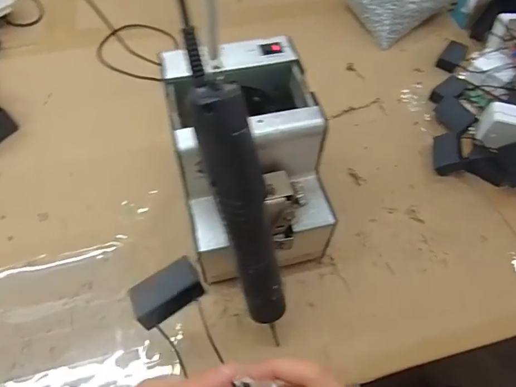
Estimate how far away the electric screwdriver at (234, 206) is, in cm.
30.3
